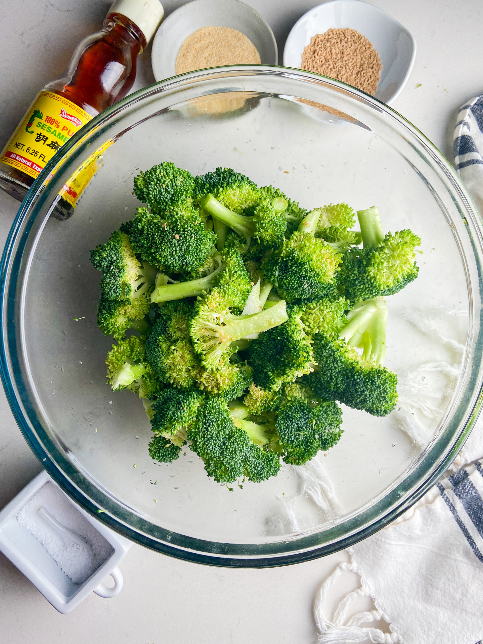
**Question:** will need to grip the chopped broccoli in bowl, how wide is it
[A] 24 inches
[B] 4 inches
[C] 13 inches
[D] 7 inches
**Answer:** D

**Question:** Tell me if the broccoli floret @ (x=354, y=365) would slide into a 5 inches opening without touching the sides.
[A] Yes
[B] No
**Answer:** A

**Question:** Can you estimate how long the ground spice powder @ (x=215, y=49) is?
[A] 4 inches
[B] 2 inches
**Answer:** B

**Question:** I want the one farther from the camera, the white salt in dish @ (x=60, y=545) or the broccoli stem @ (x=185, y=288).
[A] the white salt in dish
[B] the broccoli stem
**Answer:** A

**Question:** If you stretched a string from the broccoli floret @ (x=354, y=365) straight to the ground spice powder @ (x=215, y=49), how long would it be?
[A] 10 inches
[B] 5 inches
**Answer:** A

